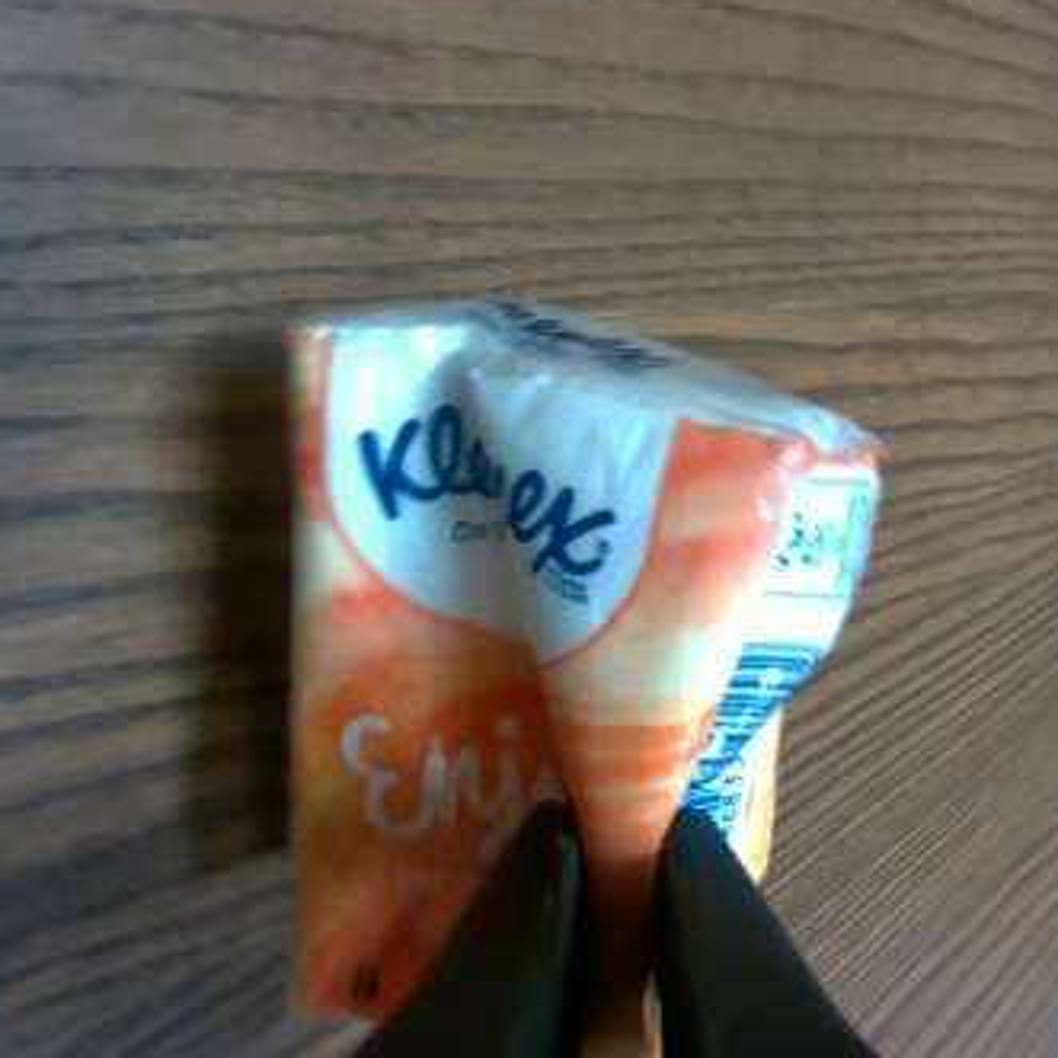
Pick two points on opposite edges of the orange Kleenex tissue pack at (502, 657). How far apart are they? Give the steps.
Actual size ≈ 4.9 cm
Edge pixels: (297, 659), (821, 656)
Apparent size = √((821 − 297)² + (659 − 656)²) = 524 px
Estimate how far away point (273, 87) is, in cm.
11.9
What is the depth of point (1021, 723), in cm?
29.6
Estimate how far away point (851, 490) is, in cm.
9.3
